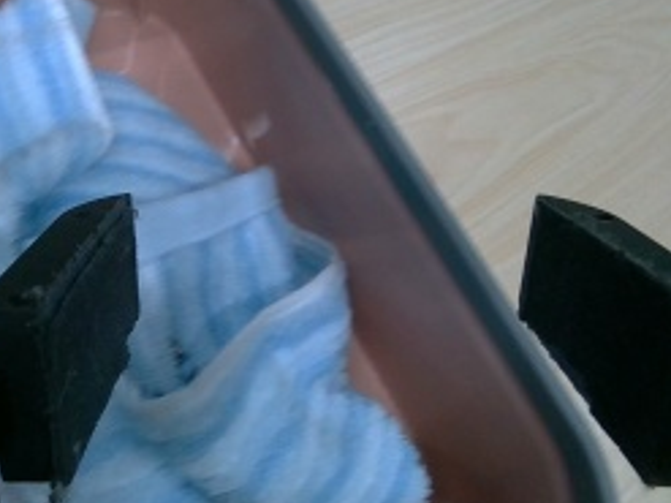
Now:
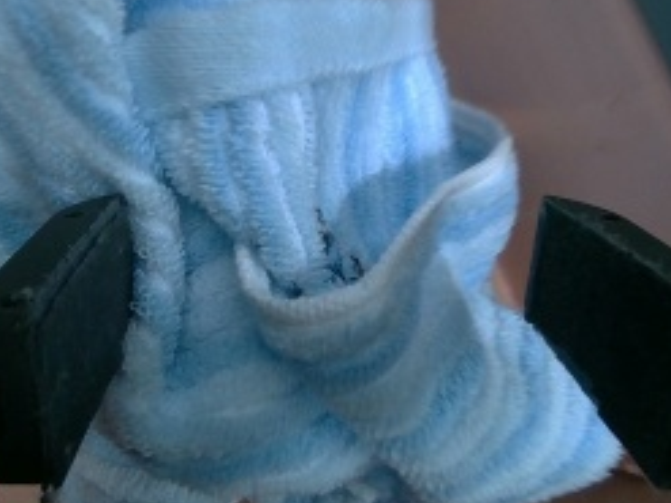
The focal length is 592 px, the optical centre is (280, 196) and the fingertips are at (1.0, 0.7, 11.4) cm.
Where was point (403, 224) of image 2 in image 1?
[228, 342]
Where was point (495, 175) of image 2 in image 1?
[314, 296]
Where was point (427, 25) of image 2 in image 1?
[266, 191]
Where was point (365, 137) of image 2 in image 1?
[216, 281]
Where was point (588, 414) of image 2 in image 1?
[401, 464]
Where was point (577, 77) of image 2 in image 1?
[368, 216]
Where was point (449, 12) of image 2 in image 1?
[296, 170]
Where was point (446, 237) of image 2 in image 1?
[275, 346]
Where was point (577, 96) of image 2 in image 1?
[371, 229]
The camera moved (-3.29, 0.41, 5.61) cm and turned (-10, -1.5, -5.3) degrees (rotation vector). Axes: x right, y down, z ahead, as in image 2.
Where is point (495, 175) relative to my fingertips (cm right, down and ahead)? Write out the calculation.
Same point in image 1: (314, 296)
Lens distortion: small
Without the rotation = (314, 296) rotated by (10, 1.5, 5.3) degrees = (324, 195)
Parallax in x = 324 − 495 = -171 px
Pixels from centre = 324 − 280 = 44 px
Depth = (focal length × move right − pixels from centre × move ahead) / parallax = (592 × (-3.29) − 44 × 5.61) / (-171) = (-1947.68 − 246.84) / (-171) = -2194.52 / (-171) = 12.8 cm
Right of the camera = (x − centre x) × depth / focal length = (495 − 280) × 12.8 / 592 = 4.6 cm
Down from the camera = (y − centre y) × depth / focal length = (175 − 196) × 12.8 / 592 = -0.5 cm
Offset = (right, down, depth) − fingertips = (4.6, -0.5, 12.8) − (1.0, 0.7, 11.4) = (3.6, -1.2, 1.4) cm
Between the fingers? no
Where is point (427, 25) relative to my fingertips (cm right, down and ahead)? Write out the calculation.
Same point in image 1: (266, 191)
Lens distortion: small
Without the rotation = (266, 191) rotated by (10, 1.5, 5.3) degrees = (287, 86)
Parallax in x = 287 − 427 = -140 px
Pixels from centre = 287 − 280 = 7 px
Depth = (focal length × move right − pixels from centre × move ahead) / parallax = (592 × (-3.29) − 7 × 5.61) / (-140) = (-1947.68 − 39.27) / (-140) = -1986.95 / (-140) = 14.2 cm
Right of the camera = (x − centre x) × depth / focal length = (427 − 280) × 14.2 / 592 = 3.5 cm
Down from the camera = (y − centre y) × depth / focal length = (25 − 196) × 14.2 / 592 = -4.1 cm
Offset = (right, down, depth) − fingertips = (3.5, -4.1, 14.2) − (1.0, 0.7, 11.4) = (2.5, -4.8, 2.8) cm
Between the fingers? no
